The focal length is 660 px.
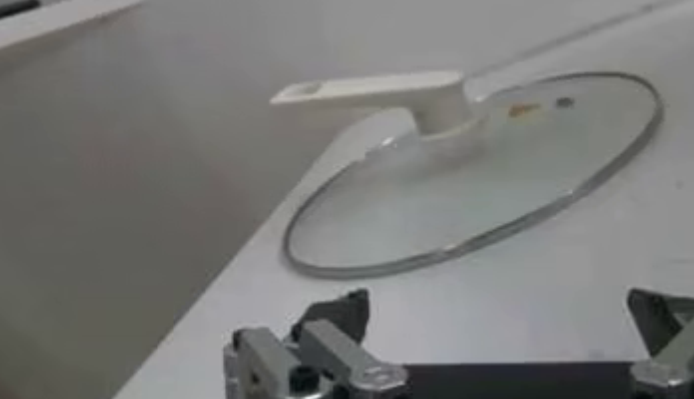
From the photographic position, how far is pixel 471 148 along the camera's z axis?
486 millimetres

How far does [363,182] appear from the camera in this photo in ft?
1.772

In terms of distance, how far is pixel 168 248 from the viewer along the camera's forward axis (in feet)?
3.258

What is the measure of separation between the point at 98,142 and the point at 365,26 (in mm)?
416

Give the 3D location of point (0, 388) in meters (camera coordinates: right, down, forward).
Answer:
(-0.567, 0.310, 1.236)

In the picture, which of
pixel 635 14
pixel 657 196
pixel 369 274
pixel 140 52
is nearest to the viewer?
pixel 657 196

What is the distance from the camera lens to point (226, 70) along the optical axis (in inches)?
33.27

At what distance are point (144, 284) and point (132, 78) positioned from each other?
31.4 cm

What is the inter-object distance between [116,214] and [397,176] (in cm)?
60.1

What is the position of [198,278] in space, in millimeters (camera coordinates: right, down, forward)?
(-205, 110, 999)

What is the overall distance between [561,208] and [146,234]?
0.757 meters

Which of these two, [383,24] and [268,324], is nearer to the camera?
[268,324]

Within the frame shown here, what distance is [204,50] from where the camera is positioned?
2.764 feet

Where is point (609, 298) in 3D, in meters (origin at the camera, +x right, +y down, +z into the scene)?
(0.108, 0.041, 0.260)

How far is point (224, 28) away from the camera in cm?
82.2

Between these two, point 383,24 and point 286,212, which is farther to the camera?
point 383,24

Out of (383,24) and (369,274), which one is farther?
(383,24)

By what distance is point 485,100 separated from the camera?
1.967 ft

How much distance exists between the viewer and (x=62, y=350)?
115.0 centimetres

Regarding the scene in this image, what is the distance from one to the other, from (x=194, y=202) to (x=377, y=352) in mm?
672

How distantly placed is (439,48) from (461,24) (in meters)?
0.039

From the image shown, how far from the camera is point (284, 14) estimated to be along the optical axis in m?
0.790

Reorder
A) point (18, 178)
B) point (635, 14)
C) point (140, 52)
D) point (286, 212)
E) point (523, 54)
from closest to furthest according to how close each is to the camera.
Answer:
point (286, 212) < point (635, 14) < point (523, 54) < point (140, 52) < point (18, 178)
